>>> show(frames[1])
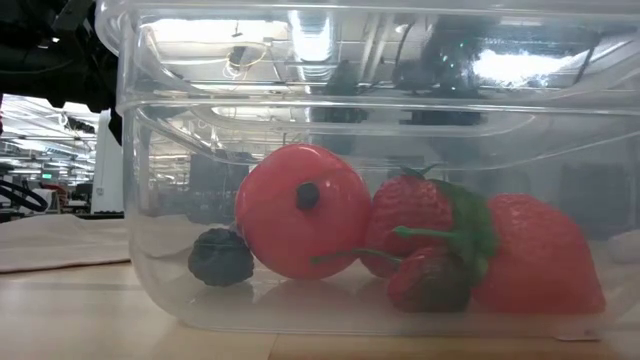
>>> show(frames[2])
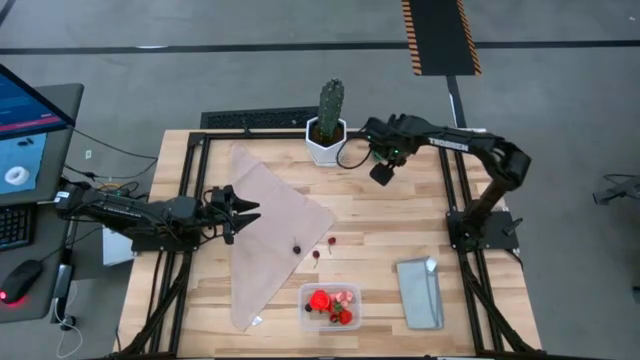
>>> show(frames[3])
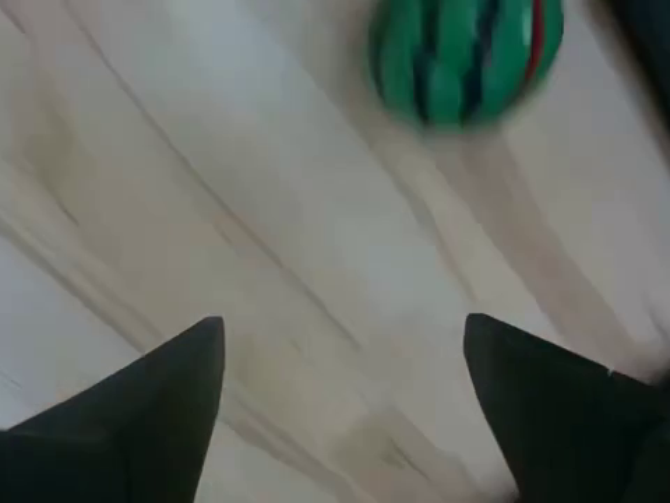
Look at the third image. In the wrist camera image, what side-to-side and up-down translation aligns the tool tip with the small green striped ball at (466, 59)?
right by 4 cm / up by 6 cm
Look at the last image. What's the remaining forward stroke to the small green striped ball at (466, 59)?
roughly 6 cm
